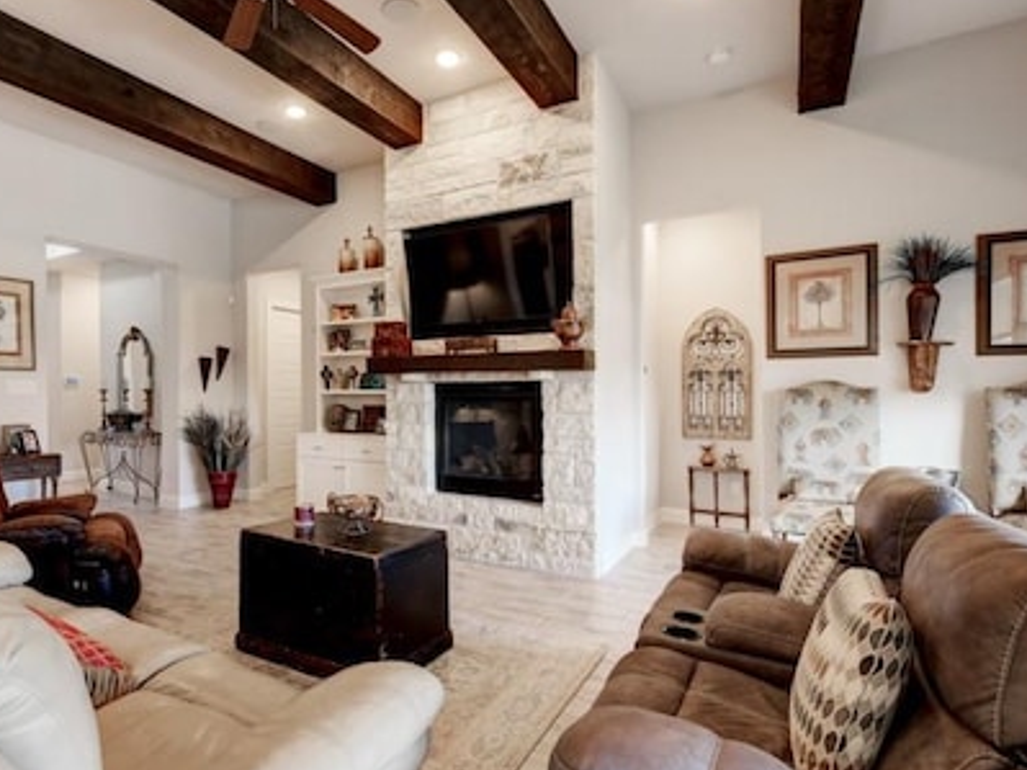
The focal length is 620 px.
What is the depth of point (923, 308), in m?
3.703
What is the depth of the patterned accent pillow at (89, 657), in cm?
156.4
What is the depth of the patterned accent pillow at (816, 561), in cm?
194.7
